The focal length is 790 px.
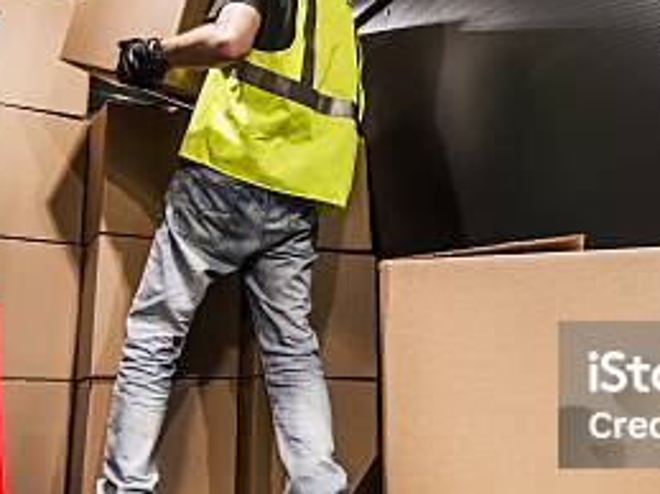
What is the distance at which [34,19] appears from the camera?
262cm

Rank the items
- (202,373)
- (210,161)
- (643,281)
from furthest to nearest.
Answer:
1. (202,373)
2. (210,161)
3. (643,281)

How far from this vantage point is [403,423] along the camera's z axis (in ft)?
2.49

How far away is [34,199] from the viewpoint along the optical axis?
2.43 m

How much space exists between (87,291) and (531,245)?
72.0 inches

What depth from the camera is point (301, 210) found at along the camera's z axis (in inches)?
82.2

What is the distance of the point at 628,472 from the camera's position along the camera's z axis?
0.71 m

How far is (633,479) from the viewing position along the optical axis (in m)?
0.71

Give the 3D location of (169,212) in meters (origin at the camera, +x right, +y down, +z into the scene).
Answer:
(-0.39, -0.09, 2.03)

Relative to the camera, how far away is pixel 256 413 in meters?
2.33

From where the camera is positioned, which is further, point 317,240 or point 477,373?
point 317,240

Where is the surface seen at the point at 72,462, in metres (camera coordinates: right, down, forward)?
(-0.70, 0.59, 2.30)

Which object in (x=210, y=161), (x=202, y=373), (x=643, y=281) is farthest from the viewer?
(x=202, y=373)

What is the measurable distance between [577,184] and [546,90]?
0.98 ft

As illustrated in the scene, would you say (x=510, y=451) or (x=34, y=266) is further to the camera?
(x=34, y=266)

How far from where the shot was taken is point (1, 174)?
95.1 inches

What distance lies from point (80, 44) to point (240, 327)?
35.8 inches

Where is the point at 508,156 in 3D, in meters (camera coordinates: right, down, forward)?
(0.51, -0.26, 2.19)

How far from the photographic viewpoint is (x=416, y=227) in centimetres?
255

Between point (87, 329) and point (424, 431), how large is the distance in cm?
173

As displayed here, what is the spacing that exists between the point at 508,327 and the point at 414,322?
9cm

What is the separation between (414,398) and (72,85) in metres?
2.14
